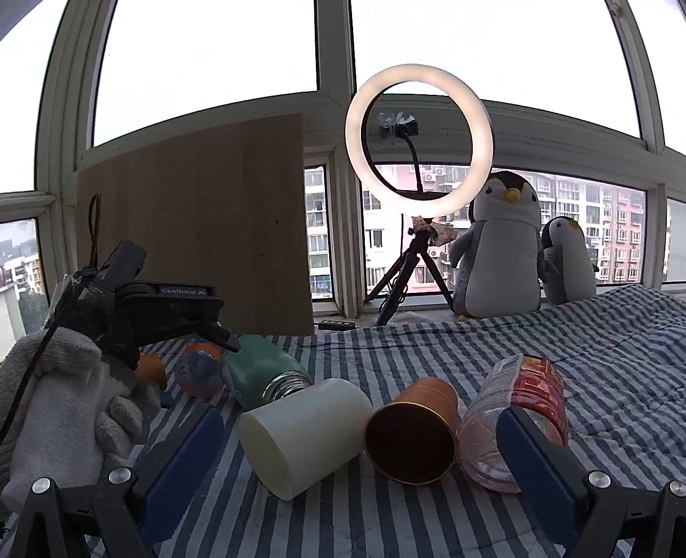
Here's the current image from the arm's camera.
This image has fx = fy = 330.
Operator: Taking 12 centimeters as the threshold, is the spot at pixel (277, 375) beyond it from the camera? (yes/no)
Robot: Yes
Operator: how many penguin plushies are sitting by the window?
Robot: two
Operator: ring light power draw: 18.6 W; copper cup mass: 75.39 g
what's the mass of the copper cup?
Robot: 75.39 g
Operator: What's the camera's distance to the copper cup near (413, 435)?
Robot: 24.1 centimeters
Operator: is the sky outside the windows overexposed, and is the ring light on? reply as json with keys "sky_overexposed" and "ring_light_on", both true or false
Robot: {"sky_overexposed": true, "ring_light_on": true}
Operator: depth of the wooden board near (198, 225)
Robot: 56.7 centimeters
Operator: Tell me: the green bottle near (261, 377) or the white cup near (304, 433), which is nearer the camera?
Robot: The white cup
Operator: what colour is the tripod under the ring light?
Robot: black
